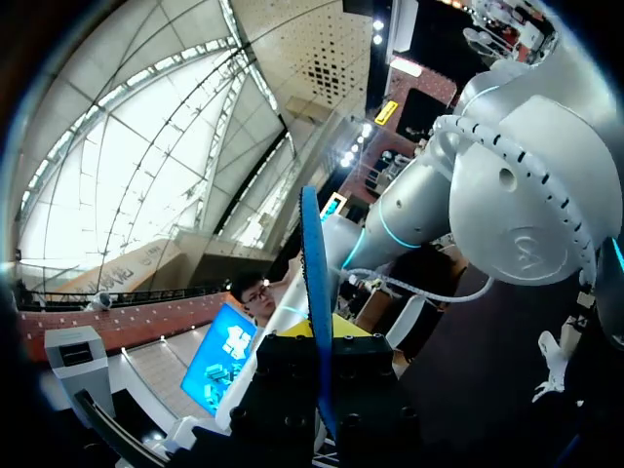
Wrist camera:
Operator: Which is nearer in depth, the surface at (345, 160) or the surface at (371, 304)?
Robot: The surface at (371, 304), by the look of it.
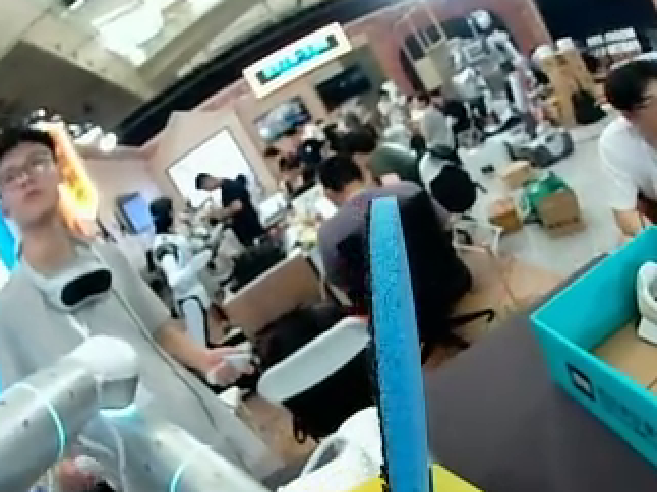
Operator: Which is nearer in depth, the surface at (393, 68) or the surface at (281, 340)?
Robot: The surface at (281, 340), by the look of it.
